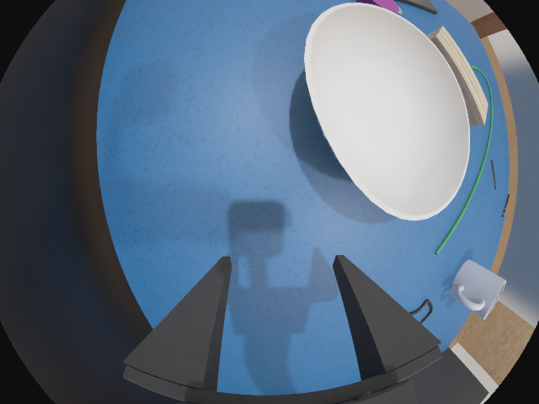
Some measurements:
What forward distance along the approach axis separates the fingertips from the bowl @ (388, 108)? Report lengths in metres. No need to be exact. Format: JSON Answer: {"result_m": 0.07}
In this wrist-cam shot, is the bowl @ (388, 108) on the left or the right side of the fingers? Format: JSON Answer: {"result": "right"}
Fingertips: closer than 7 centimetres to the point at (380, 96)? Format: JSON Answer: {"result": false}
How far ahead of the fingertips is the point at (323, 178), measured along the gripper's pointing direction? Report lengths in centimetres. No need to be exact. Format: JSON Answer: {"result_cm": 5}
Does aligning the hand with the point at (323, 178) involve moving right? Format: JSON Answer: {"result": true}
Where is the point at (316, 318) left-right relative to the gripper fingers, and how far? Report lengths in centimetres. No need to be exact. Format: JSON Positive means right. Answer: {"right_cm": 4}
